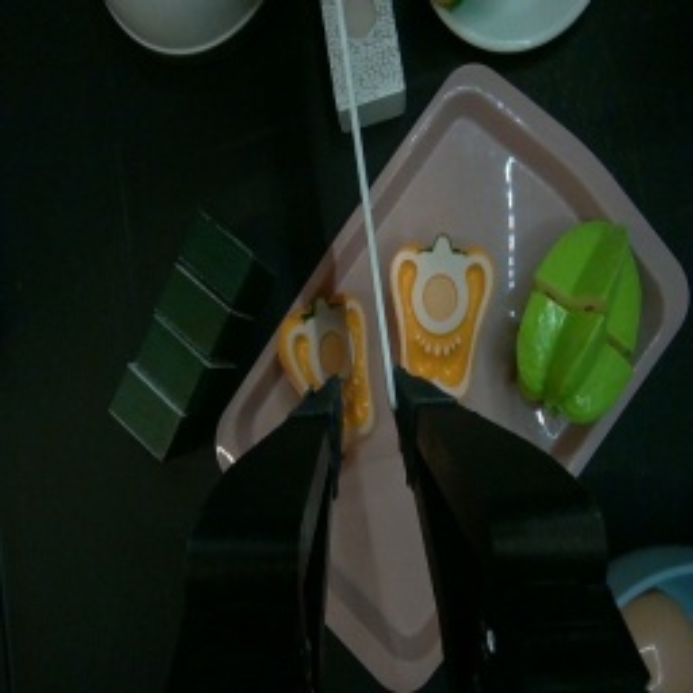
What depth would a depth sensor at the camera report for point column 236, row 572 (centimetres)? 7.1 cm.
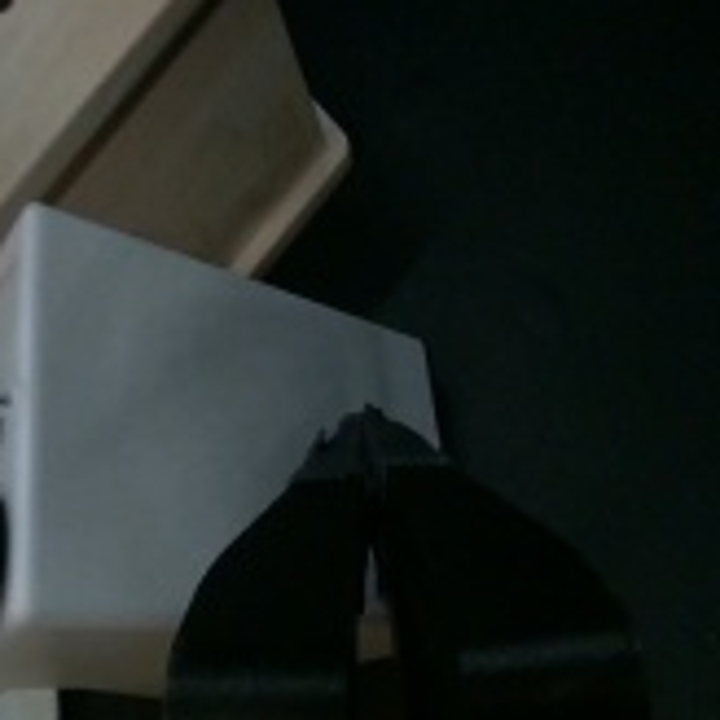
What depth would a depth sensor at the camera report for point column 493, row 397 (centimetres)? 24.8 cm.
